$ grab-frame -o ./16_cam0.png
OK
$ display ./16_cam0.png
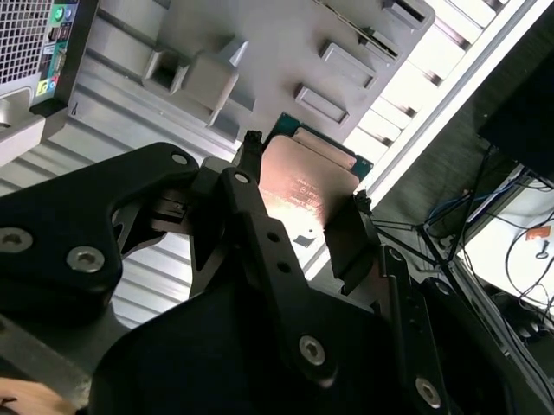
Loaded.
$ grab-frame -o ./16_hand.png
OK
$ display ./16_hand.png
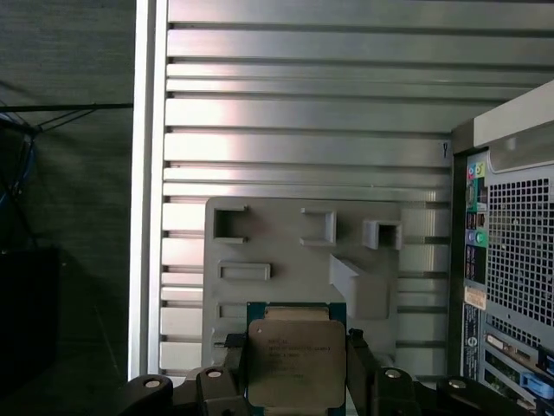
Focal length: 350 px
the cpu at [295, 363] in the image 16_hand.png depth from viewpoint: 149 mm
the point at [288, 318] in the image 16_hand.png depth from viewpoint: 154 mm
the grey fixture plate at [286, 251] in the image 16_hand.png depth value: 384 mm
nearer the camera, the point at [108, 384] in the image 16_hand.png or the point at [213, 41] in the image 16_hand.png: The point at [213, 41] in the image 16_hand.png
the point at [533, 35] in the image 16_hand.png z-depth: 390 mm
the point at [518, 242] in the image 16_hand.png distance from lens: 293 mm
